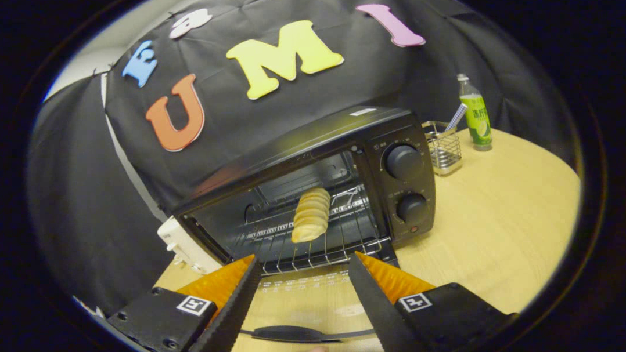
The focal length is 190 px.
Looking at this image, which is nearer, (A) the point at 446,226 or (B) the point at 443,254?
(B) the point at 443,254

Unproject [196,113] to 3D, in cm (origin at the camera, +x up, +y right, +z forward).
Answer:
(28.5, -44.3, 57.9)

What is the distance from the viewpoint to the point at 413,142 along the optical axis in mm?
154

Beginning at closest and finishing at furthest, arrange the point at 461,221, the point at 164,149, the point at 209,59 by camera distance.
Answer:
the point at 461,221, the point at 209,59, the point at 164,149

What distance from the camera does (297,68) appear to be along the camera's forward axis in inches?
21.36

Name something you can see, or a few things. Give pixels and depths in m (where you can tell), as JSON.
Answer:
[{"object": "black toaster oven", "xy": [335, 164]}, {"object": "pale ridged bread roll", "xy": [310, 215], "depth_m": 0.231}, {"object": "wire rack", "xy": [324, 245]}, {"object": "wire basket", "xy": [442, 146]}, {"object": "white power strip", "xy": [180, 242], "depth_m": 0.236}, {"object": "dark handle", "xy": [301, 333]}]

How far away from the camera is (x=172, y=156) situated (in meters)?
0.62

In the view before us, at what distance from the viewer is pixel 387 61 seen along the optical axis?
0.51 m

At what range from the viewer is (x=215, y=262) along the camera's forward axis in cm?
25.9

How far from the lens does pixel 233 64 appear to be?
531 mm

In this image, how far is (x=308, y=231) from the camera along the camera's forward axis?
0.21 m

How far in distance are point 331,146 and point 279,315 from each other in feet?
0.80

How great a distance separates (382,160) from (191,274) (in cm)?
45.3

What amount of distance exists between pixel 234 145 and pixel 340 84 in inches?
17.34

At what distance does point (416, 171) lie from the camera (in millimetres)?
153

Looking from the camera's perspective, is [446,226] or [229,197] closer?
[229,197]

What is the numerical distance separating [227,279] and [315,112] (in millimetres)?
594

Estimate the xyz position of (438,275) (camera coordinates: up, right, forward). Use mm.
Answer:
(-129, 149, 147)
